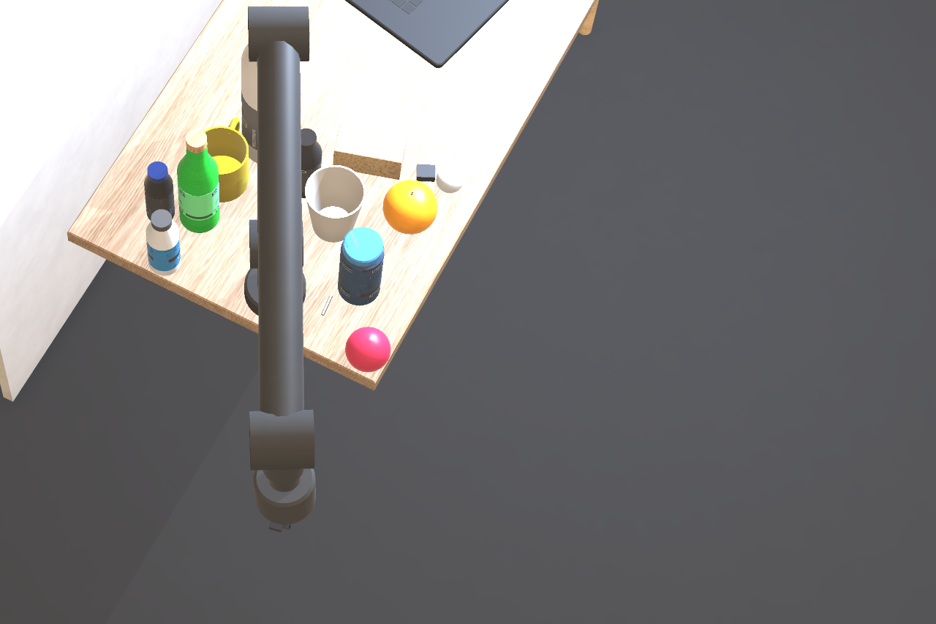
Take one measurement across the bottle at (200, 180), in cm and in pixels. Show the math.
Real span ≈ 5.8 cm
Opposite edges: (178, 181), (218, 180)
Span in pixels = √((218 - 178)² + (181 - 180)²) = 40 px
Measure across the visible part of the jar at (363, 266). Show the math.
Real span ≈ 6.2 cm
Opposite edges: (339, 264), (382, 268)
Span in pixels = √((382 - 339)² + (268 - 264)²) = 43 px
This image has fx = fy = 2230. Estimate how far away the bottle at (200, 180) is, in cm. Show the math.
Distance = focal length · real span / span in pixels = 2230 · 5.8 / 40 = 323.4 cm
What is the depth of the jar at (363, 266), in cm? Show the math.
Distance = focal length · real span / span in pixels = 2230 · 6.2 / 43 = 321.5 cm
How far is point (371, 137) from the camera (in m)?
3.384
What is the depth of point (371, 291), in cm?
328.0
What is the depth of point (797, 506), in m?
4.113
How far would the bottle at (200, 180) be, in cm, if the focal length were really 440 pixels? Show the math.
Distance = focal length · real span / span in pixels = 440 · 5.8 / 40 = 63.8 cm
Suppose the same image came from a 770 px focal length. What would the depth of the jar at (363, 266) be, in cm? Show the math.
Distance = focal length · real span / span in pixels = 770 · 6.2 / 43 = 111.0 cm
